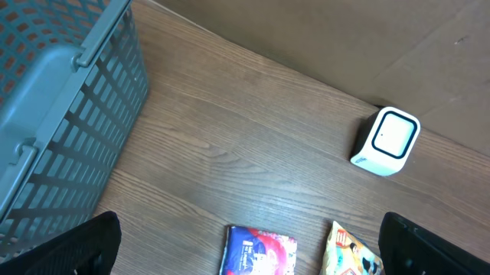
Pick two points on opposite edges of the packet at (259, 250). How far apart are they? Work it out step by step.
True span ≈ 12.4 cm
Opposite edges: (224, 250), (295, 250)
Apparent span = 295 - 224 = 71 px
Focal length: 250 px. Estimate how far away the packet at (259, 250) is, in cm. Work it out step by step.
Distance from the camera = focal length · true span / apparent span = 250 · 12.4 / 71 = 43.7 cm
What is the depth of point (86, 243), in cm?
7.3
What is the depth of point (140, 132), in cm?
51.6
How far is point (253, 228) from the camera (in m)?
0.487
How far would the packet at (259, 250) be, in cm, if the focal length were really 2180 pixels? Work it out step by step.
Distance from the camera = focal length · true span / apparent span = 2180 · 12.4 / 71 = 380.7 cm
